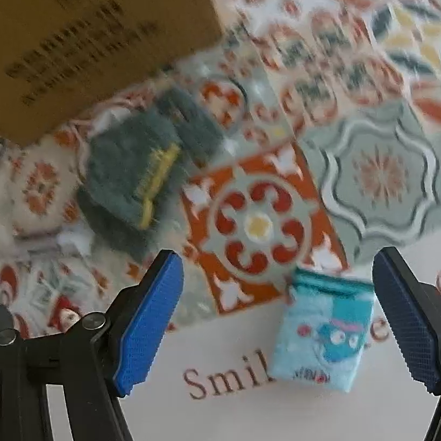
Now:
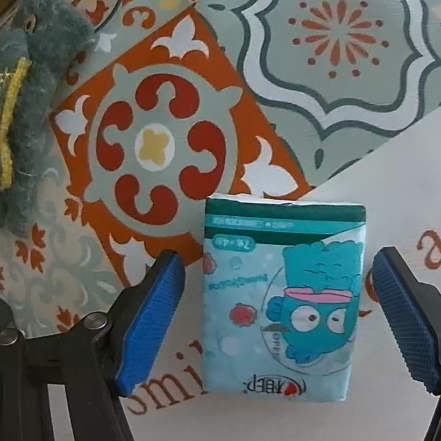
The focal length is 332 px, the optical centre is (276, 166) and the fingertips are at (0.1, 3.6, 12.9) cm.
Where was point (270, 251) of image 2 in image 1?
[326, 298]
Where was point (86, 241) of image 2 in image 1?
[196, 275]
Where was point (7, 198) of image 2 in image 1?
[140, 235]
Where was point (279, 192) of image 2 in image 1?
[331, 267]
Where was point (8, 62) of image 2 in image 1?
[161, 143]
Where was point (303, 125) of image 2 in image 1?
[351, 231]
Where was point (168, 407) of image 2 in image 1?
[224, 394]
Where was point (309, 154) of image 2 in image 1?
[351, 249]
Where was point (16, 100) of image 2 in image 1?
[167, 173]
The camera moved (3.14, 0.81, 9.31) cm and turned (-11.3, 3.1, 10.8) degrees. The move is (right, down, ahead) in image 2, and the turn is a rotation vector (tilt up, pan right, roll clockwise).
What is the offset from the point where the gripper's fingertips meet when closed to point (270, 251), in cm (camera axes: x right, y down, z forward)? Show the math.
Same point in image 1: (326, 298)
Lens distortion: too large to triangulate
Depth ≈ 9.9 cm
Right of the camera = (x - centre x) × depth / focal length = (270 - 276) × 9.9 / 332 = -0.2 cm
Down from the camera = (y - centre y) × depth / focal length = (251 - 166) × 9.9 / 332 = 2.5 cm
From the fingertips = (right, down, depth) - fingertips = (-0.2, 2.5, 9.9) - (0.1, 3.6, 12.9) = (-0.3, -1.1, -3.0) cm
If I closed now, would that point be between the fingertips? maybe
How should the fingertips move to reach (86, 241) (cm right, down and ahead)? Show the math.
Same point in image 1: (196, 275)
Lens distortion: too large to triangulate
Depth ≈ 13.4 cm
Right of the camera ≈ -8.9 cm
Down from the camera ≈ 3.5 cm
From the fingertips = (right, down, depth) - fingertips = (-8.9, 3.5, 13.4) - (0.1, 3.6, 12.9) = (-9.0, -0.1, 0.5) cm
If I closed now, would that point be between the fingertips? no
